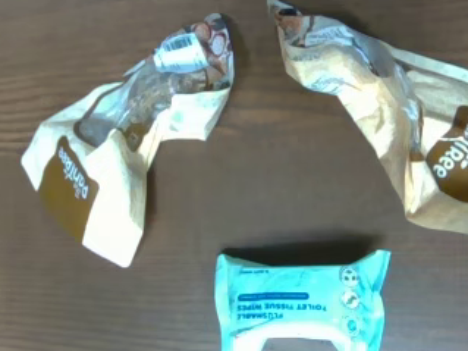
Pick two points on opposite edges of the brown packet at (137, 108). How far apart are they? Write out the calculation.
Physical span ≈ 19.6 cm
Endpoints: (65, 227), (187, 26)
Span in the image = √((187 − 65)² + (227 − 26)²) = 235 px
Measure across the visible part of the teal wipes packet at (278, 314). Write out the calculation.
Physical span ≈ 11.3 cm
Endpoints: (217, 314), (383, 316)
Span in the image = √((383 − 217)² + (316 − 314)²) = 166 px
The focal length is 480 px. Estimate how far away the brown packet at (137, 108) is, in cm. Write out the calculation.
Distance = focal length × physical span ÷ span in the image = 480 × 19.6 ÷ 235 = 40.0 cm
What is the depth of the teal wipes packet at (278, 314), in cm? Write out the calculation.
Distance = focal length × physical span ÷ span in the image = 480 × 11.3 ÷ 166 = 32.7 cm
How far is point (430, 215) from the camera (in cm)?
29.6
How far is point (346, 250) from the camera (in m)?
0.358
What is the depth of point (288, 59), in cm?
35.2
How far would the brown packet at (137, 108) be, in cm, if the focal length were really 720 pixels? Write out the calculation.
Distance = focal length × physical span ÷ span in the image = 720 × 19.6 ÷ 235 = 60.1 cm
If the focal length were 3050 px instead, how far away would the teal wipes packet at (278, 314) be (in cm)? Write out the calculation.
Distance = focal length × physical span ÷ span in the image = 3050 × 11.3 ÷ 166 = 207.6 cm
